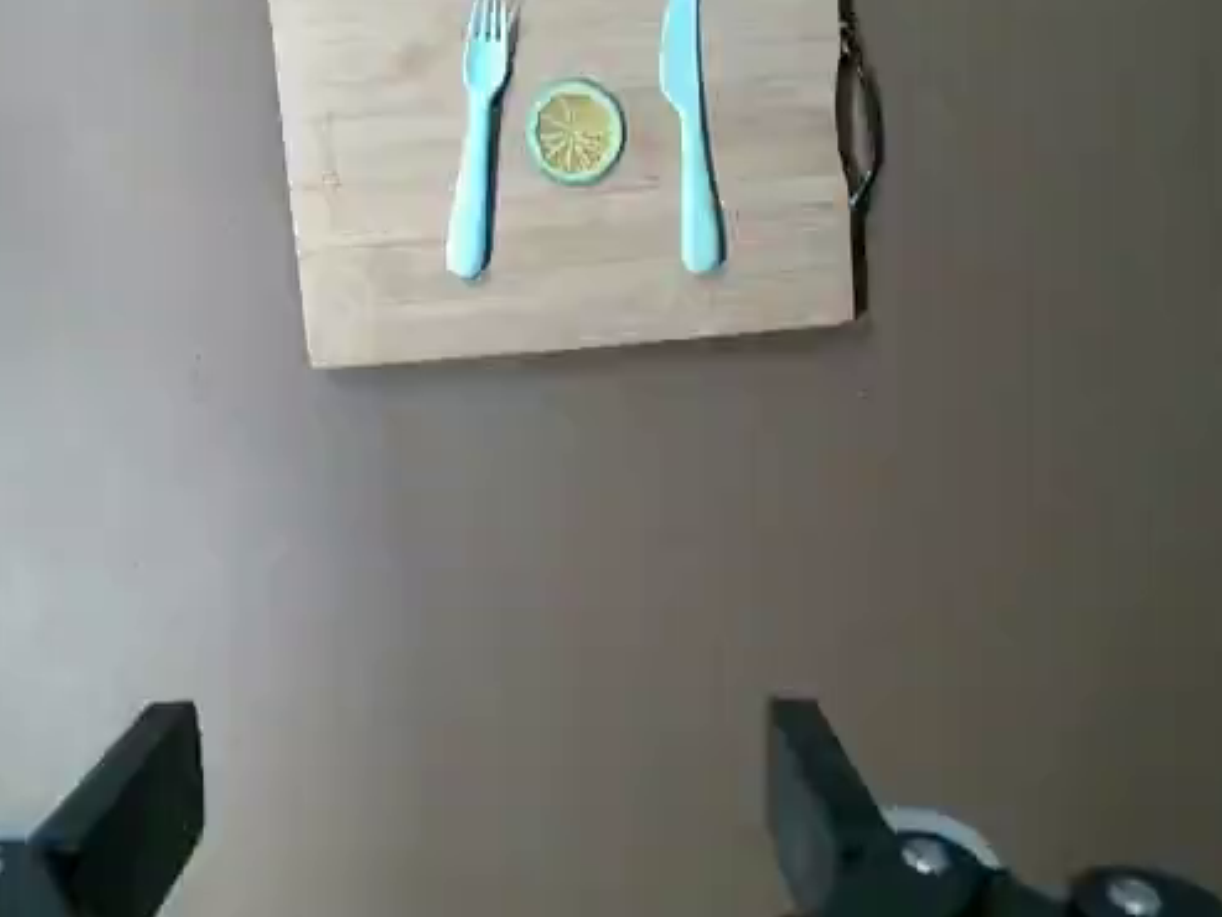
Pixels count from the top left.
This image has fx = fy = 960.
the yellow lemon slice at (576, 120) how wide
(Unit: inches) 2.3 inches.
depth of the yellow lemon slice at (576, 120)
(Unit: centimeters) 57.0 centimeters.
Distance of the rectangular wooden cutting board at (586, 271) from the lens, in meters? 0.580 meters.
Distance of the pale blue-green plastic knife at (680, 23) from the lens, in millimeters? 565 millimeters.
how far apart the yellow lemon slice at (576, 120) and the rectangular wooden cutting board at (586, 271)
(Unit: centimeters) 9.0 centimeters.
